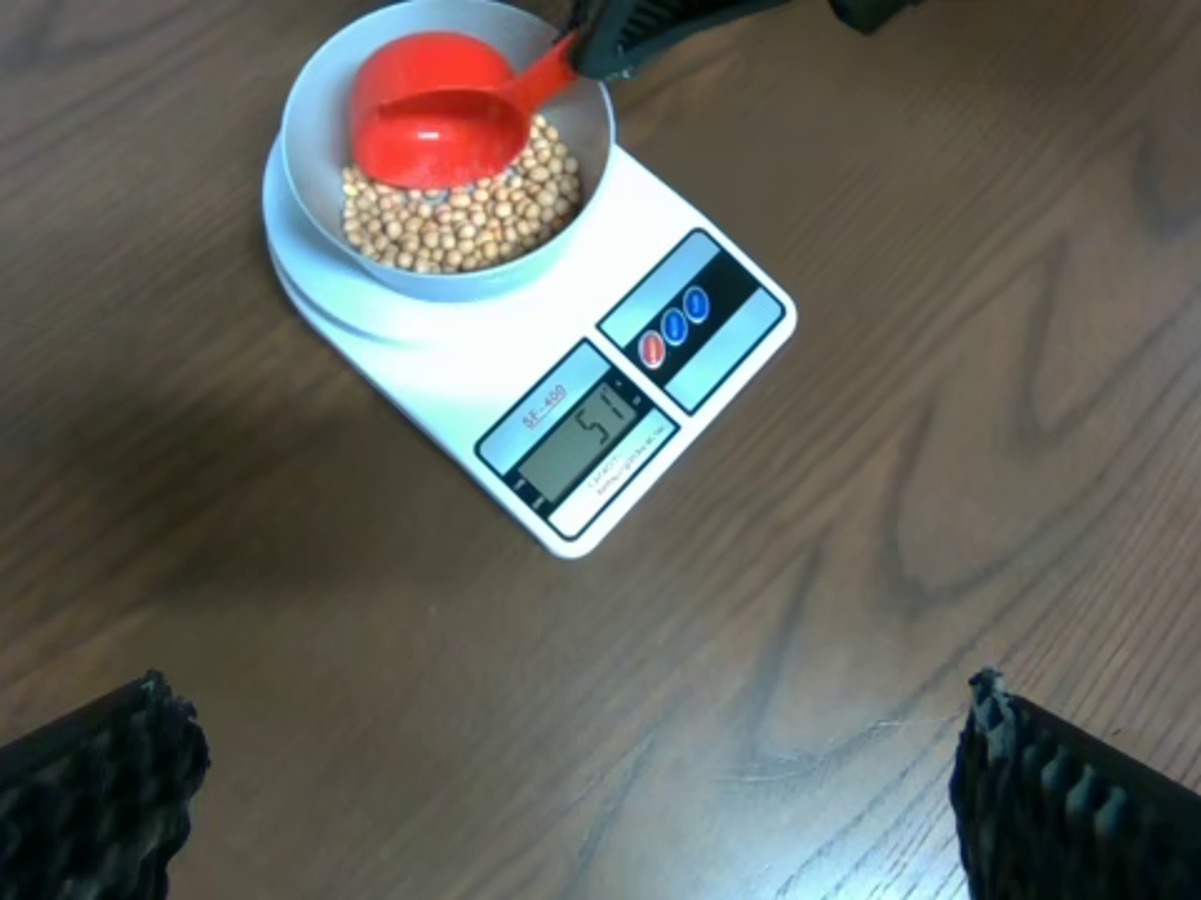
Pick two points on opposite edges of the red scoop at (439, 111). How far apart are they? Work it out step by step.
Actual size ≈ 6.3 cm
Endpoints: (354, 111), (536, 111)
Size in pixels = 536 − 354 = 182 px
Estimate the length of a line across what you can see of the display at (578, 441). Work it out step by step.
Actual size ≈ 5.2 cm
Endpoints: (532, 487), (621, 399)
Size in pixels = √((621 − 532)² + (487 − 399)²) = 125 px
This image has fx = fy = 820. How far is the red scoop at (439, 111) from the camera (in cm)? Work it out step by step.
Depth = focal length × actual size ÷ size in pixels = 820 × 6.3 ÷ 182 = 28.4 cm
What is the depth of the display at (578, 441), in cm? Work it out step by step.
Depth = focal length × actual size ÷ size in pixels = 820 × 5.2 ÷ 125 = 34.1 cm
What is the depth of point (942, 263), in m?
0.387
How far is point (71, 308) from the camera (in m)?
0.357
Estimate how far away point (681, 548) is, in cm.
34.1
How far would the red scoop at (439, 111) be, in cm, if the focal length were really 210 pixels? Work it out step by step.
Depth = focal length × actual size ÷ size in pixels = 210 × 6.3 ÷ 182 = 7.3 cm
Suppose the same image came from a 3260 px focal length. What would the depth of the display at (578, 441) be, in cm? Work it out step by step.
Depth = focal length × actual size ÷ size in pixels = 3260 × 5.2 ÷ 125 = 135.6 cm
